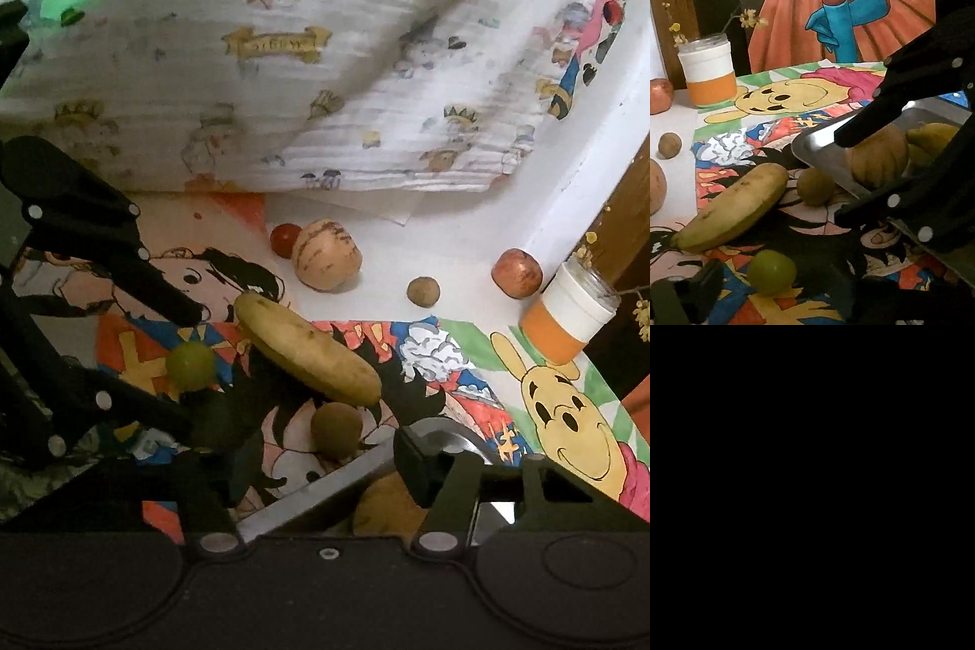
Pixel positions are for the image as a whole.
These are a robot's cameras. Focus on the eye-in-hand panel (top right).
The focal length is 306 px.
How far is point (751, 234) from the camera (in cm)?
21.1
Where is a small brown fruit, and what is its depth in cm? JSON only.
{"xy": [669, 145], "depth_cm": 32.5}
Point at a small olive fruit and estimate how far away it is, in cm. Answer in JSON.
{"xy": [815, 185], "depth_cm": 21.9}
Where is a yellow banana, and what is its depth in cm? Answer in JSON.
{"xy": [733, 208], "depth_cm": 19.4}
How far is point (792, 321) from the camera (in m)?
0.15
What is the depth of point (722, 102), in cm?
46.7
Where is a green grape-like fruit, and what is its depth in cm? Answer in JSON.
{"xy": [772, 272], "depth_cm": 15.9}
